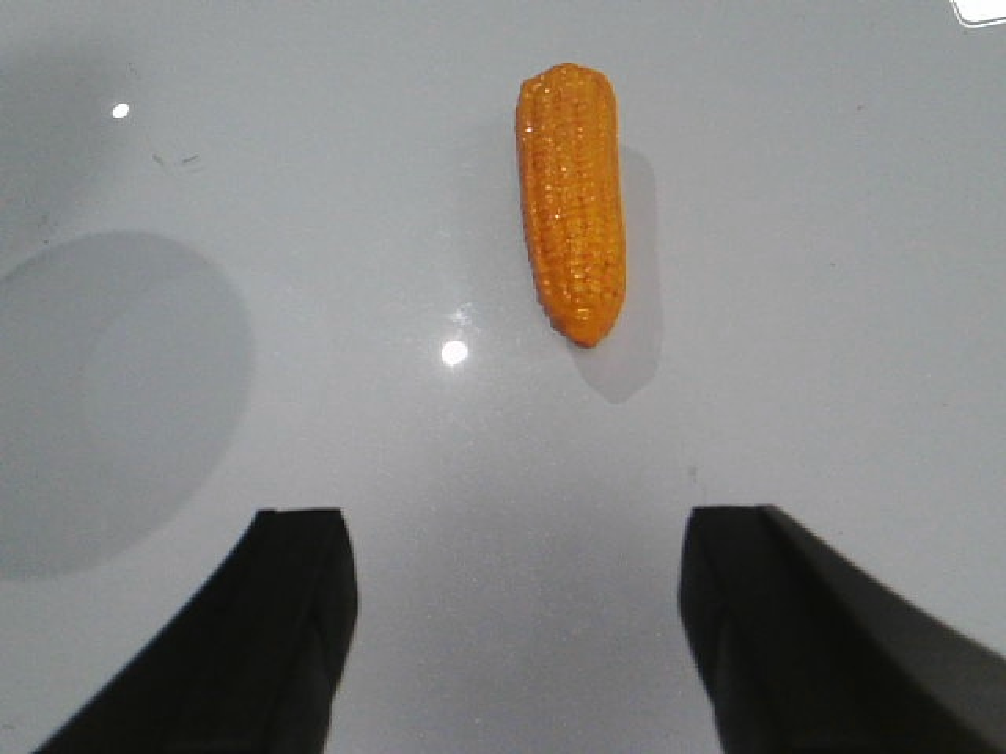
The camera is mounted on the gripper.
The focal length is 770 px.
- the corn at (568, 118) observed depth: 33.1 cm.
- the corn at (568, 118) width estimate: 4.0 cm.
